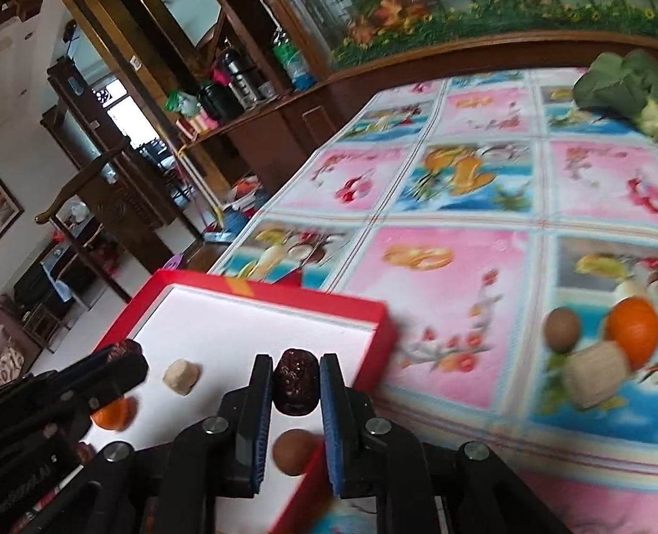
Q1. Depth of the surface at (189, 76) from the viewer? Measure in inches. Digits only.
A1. 67.6

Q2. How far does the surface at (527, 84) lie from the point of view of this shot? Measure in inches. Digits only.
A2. 13.2

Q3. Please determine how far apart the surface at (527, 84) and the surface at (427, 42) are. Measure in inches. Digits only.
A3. 33.9

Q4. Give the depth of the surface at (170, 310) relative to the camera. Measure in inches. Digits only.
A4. 11.6

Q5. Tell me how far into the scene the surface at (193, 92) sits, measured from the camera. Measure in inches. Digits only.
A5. 68.9

